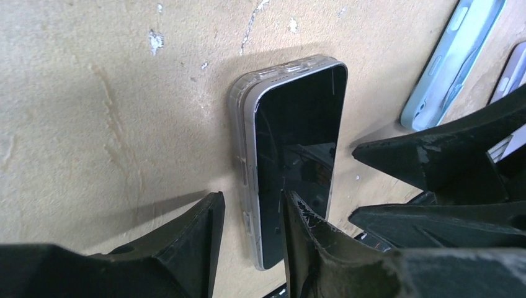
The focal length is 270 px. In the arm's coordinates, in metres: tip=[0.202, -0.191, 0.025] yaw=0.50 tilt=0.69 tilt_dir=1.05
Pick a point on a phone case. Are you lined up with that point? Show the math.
Phone case: pixel (476, 13)
Spot straight below the gripper: (247, 191)
Gap right in the image ≈ 0.263 m
Gap up in the image ≈ 0.091 m
Image right, in the arm's axes = (cos(yaw), sin(yaw)) = (cos(0.50), sin(0.50)) = (0.878, 0.479)
Image up, in the arm's axes = (-sin(yaw), cos(yaw)) = (-0.479, 0.878)
Move = gap right × image right + gap up × image up = 0.263 × (0.878, 0.479) + 0.091 × (-0.479, 0.878) = (0.187, 0.206) m
Target = tip + move = (0.202, -0.191) + (0.187, 0.206) = (0.389, 0.015) m
Distance to move = √(0.187² + 0.206²) = 0.278 m
Lined up (within 0.02 m)? 0.278 ≥ 0.02, so no
